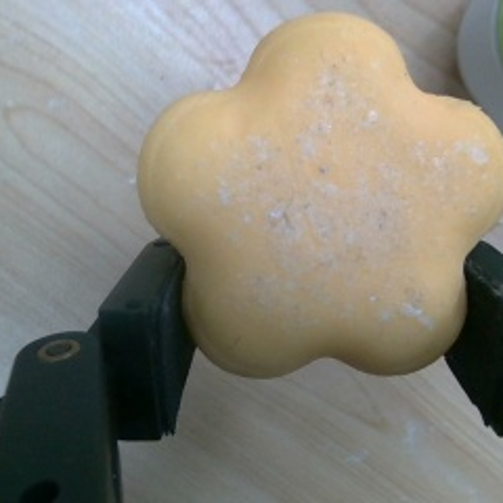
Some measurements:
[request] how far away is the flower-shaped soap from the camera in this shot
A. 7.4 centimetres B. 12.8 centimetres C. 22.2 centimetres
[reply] A
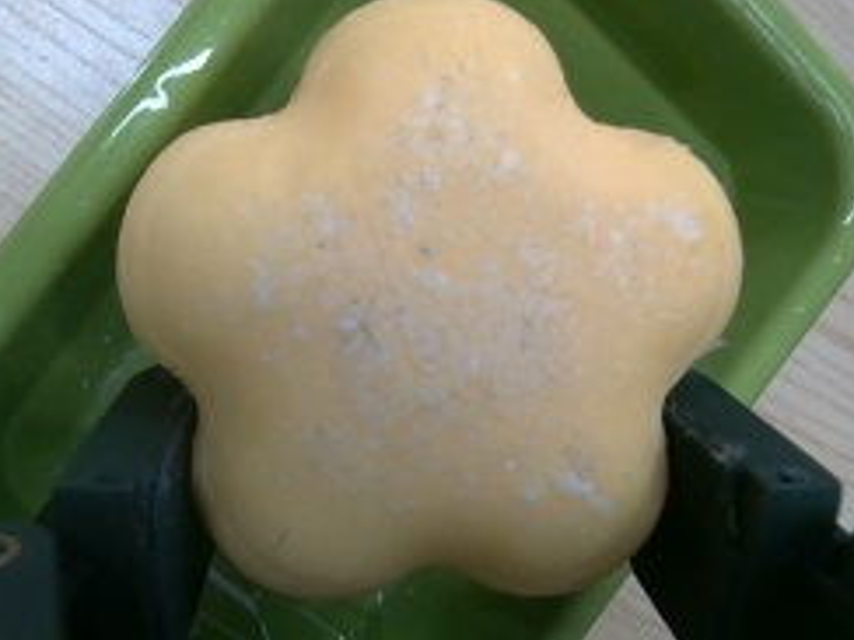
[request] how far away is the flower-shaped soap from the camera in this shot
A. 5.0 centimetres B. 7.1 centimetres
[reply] B
